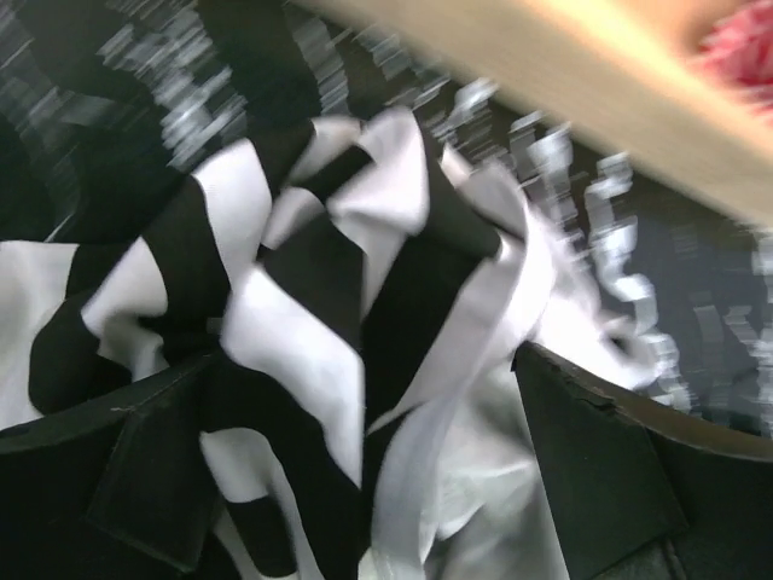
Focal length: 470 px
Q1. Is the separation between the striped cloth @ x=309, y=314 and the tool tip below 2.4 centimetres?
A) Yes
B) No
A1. B) No

